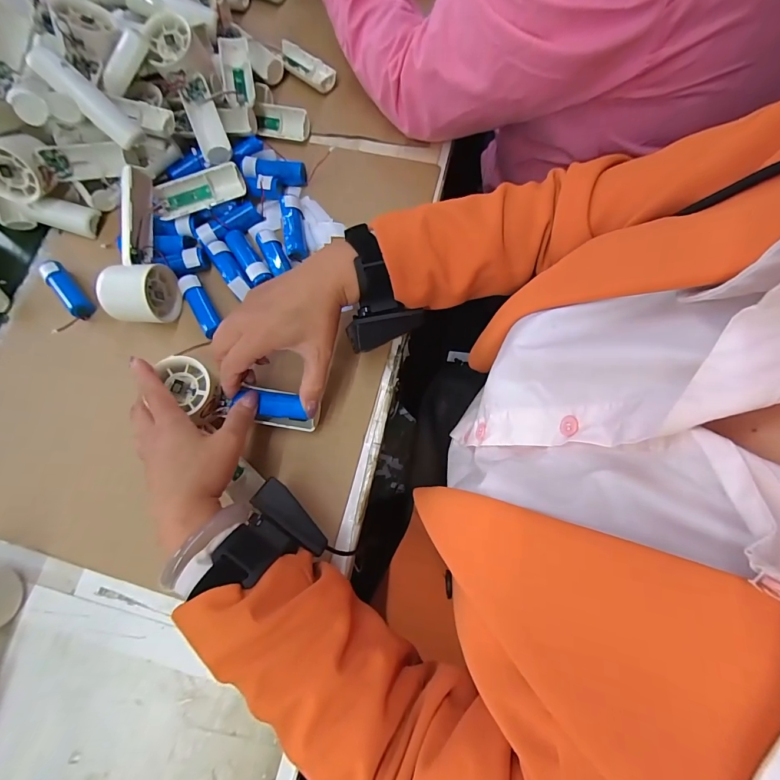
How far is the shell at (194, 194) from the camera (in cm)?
41.2
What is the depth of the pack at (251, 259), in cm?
41.3
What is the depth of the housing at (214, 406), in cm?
35.6
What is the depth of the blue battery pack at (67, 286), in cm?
41.3
